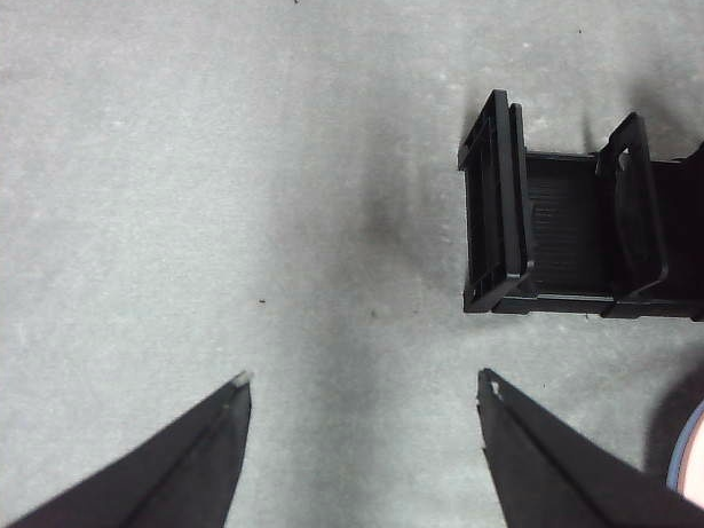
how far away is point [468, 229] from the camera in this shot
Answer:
36.5 centimeters
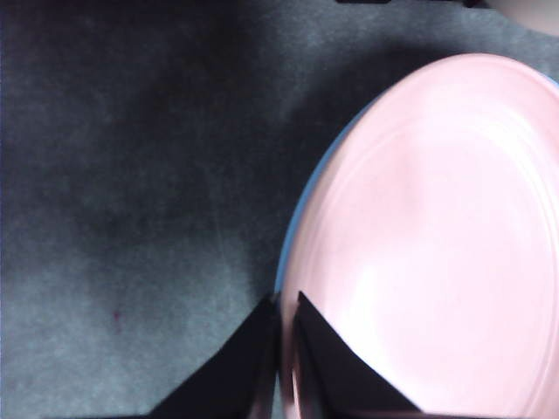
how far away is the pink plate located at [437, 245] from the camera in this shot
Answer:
16.9 centimeters
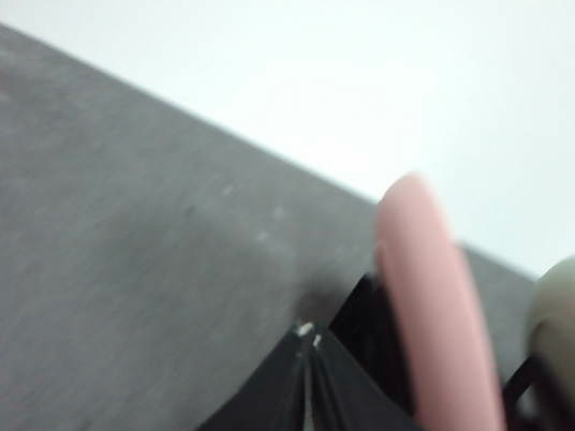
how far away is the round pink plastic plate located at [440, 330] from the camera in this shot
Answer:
22.3 centimeters
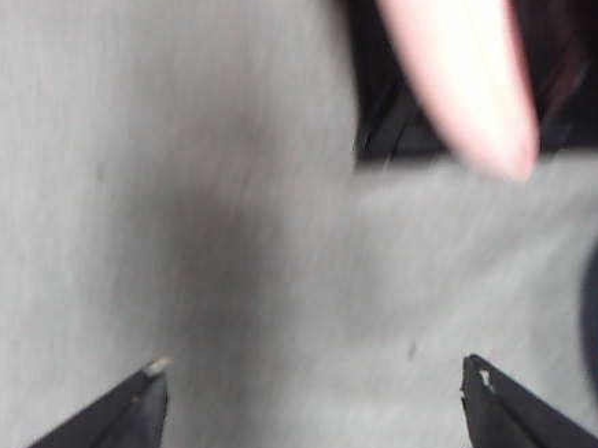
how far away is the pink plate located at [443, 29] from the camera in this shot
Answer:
22.0 centimeters
